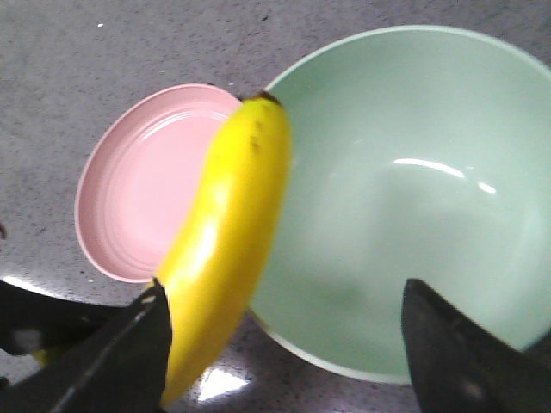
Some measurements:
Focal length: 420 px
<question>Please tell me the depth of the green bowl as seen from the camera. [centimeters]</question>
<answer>29.9</answer>
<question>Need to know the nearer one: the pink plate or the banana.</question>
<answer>banana</answer>
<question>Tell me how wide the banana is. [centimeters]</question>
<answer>4.1</answer>
